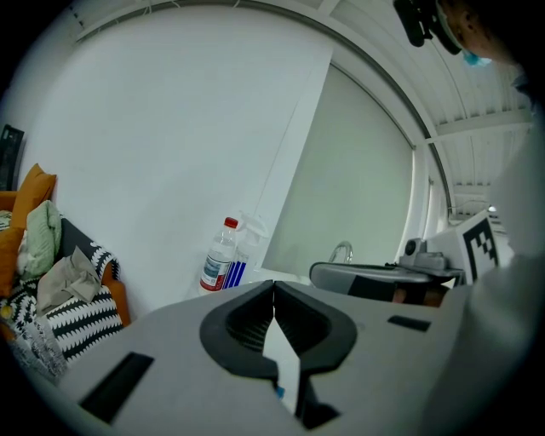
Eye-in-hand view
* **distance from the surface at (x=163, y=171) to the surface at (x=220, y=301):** 52.8cm
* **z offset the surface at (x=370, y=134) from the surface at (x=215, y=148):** 40.4cm
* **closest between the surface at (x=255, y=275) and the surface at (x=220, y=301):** the surface at (x=220, y=301)
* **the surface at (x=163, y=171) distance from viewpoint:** 37.6cm
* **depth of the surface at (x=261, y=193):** 47.0cm
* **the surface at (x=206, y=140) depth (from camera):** 40.6cm
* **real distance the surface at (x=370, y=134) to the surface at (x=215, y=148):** 120.4cm
